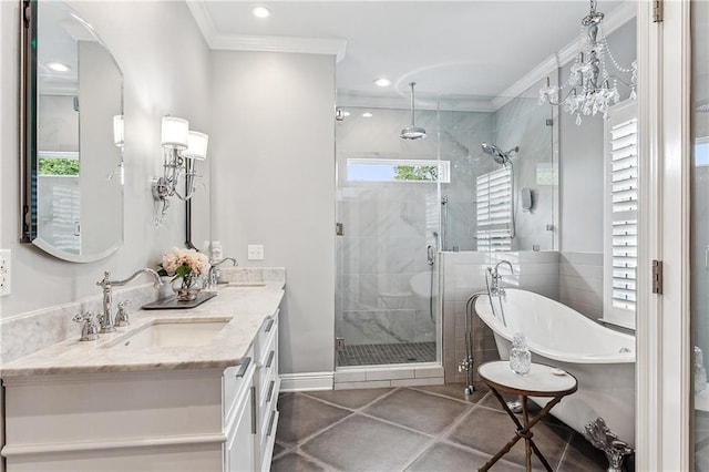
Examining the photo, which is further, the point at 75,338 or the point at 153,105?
the point at 153,105

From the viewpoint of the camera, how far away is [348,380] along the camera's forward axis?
3.23 meters

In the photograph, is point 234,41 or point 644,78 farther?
point 234,41

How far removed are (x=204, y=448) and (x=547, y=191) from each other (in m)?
3.57

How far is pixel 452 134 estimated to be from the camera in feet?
13.0

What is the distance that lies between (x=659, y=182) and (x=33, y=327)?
1.92m

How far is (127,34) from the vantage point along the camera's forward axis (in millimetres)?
1797

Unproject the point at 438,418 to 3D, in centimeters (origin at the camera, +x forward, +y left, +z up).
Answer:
(268, -56, -123)

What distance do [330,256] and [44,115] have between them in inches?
87.8

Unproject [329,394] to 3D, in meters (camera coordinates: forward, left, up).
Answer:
(3.09, 0.19, -1.24)

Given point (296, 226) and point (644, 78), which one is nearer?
point (644, 78)

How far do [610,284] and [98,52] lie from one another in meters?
3.36

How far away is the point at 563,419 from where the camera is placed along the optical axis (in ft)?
7.58

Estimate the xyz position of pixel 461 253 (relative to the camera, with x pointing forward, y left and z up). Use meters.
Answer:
(3.42, -0.92, -0.15)

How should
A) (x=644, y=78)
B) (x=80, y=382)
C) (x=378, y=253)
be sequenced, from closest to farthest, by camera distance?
(x=80, y=382)
(x=644, y=78)
(x=378, y=253)

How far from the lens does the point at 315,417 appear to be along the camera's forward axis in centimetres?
270

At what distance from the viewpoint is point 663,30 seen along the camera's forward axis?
1218 millimetres

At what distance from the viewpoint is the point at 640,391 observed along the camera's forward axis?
4.14 feet

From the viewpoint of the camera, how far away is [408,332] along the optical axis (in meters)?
3.86

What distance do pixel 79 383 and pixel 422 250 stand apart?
315 cm

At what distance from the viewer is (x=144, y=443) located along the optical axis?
103 centimetres

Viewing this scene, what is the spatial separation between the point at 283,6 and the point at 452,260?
7.64 ft

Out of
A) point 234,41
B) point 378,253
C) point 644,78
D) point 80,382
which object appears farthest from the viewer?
point 378,253
